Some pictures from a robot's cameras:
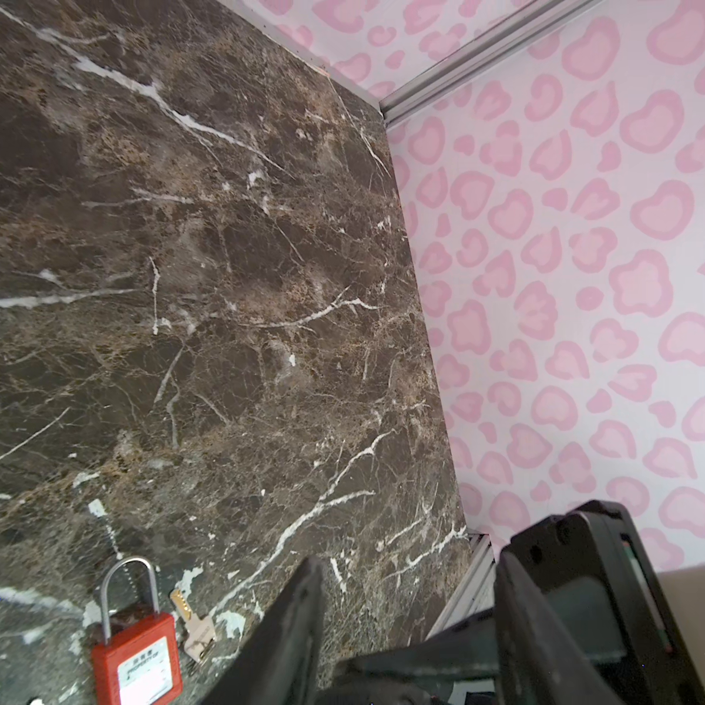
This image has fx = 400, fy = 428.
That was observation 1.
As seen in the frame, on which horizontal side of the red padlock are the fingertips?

right

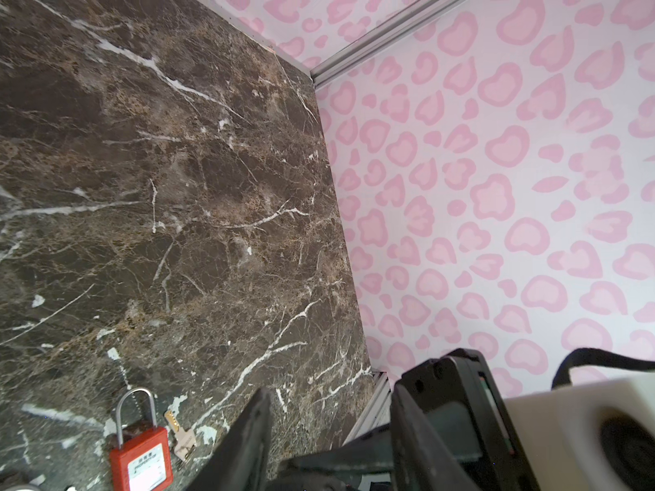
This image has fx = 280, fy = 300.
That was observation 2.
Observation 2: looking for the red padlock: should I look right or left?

left

